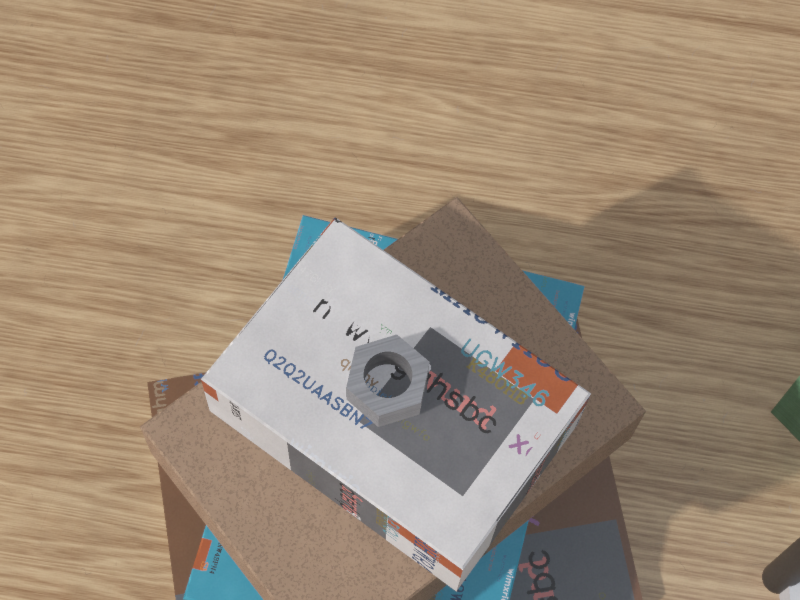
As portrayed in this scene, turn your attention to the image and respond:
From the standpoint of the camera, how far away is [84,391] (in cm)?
70.9

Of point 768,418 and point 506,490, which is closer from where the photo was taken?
point 506,490

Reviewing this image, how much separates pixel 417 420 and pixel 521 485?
1.64 inches

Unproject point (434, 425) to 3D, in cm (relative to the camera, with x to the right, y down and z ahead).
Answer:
(1.2, 4.3, 55.9)

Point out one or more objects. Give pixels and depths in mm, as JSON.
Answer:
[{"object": "nut", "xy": [394, 356], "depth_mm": 558}]

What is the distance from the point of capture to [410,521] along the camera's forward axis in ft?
1.795

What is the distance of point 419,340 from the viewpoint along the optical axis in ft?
1.871

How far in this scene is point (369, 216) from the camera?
2.436 feet

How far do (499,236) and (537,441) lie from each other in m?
0.198

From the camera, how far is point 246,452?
1.949 ft

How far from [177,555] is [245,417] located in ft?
0.426

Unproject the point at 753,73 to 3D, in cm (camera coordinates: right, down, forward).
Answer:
(16.7, -10.7, 77.4)

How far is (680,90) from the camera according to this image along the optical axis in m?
0.770

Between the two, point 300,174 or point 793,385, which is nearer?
point 793,385

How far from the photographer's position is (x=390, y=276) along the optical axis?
22.78 inches

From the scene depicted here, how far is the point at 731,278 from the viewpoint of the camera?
736 millimetres

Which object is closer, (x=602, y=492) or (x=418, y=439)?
(x=418, y=439)

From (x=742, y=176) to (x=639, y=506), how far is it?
165 mm
